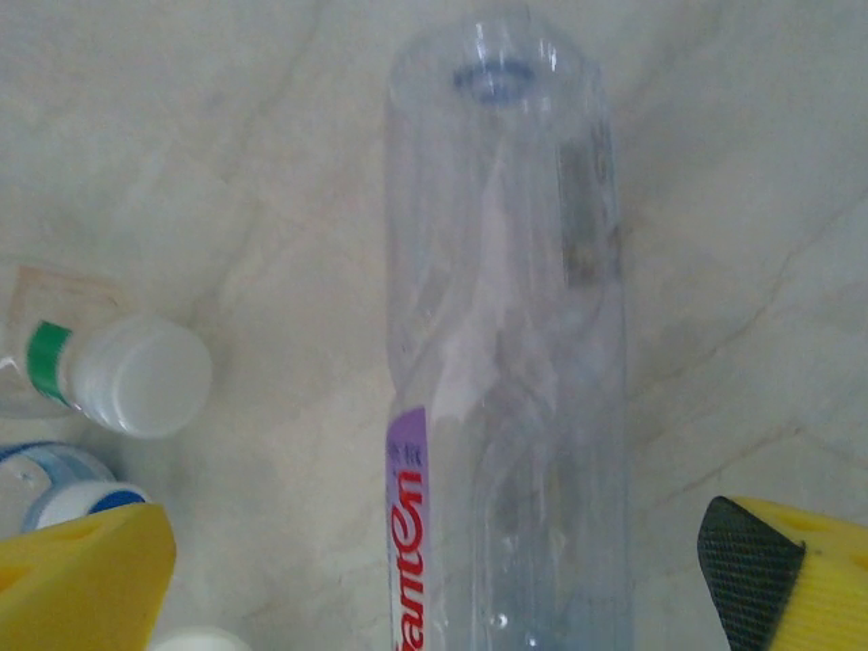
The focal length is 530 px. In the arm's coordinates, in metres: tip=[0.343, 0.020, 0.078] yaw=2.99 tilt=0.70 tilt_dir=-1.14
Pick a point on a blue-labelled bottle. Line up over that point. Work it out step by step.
Blue-labelled bottle: pixel (61, 488)
Spot straight below the gripper: (527, 474)
Error right in the image ~ -0.158 m
Error up in the image ~ -0.010 m
Image right, in the arm's axes = (cos(yaw), sin(yaw)) = (cos(2.99), sin(2.99)) = (-0.989, 0.151)
Image up, in the arm's axes = (-sin(yaw), cos(yaw)) = (-0.151, -0.989)
Move = error right * image right + error up * image up = -0.158 * (-0.989, 0.151) + (-0.010) * (-0.151, -0.989) = (0.158, -0.014) m
Target = tip + move = (0.343, 0.020) + (0.158, -0.014) = (0.501, 0.006) m
Distance to move = sqrt(0.158**2 + (-0.014)**2) = 0.159 m
Lined up to begin with (within 0.02 m)? 0.159 >= 0.02, so no
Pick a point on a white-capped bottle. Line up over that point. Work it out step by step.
White-capped bottle: pixel (136, 373)
Spot straight below the gripper: (527, 474)
Error right in the image ~ -0.115 m
Error up in the image ~ 0.030 m
Image right, in the arm's axes = (cos(yaw), sin(yaw)) = (cos(2.99), sin(2.99)) = (-0.989, 0.151)
Image up, in the arm's axes = (-sin(yaw), cos(yaw)) = (-0.151, -0.989)
Move = error right * image right + error up * image up = -0.115 * (-0.989, 0.151) + 0.030 * (-0.151, -0.989) = (0.109, -0.047) m
Target = tip + move = (0.343, 0.020) + (0.109, -0.047) = (0.452, -0.027) m
Distance to move = sqrt(0.109**2 + (-0.047)**2) = 0.119 m
Lined up to begin with (within 0.02 m)? 0.119 >= 0.02, so no
